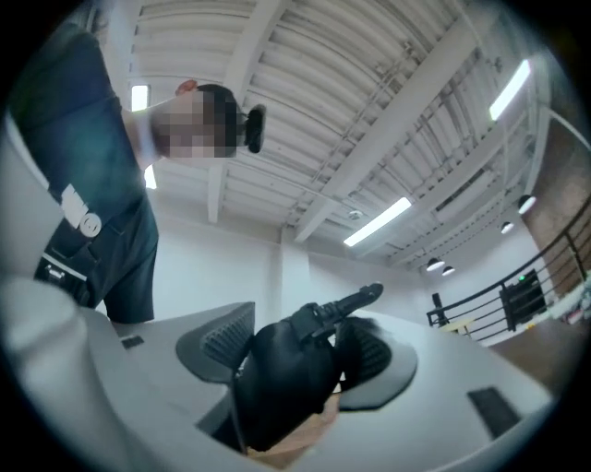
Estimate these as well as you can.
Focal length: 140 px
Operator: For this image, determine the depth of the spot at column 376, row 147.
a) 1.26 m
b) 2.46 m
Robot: a)
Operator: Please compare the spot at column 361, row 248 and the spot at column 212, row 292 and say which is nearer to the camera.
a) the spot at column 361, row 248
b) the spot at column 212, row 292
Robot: b)
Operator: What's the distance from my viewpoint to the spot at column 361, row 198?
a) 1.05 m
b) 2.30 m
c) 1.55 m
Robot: b)
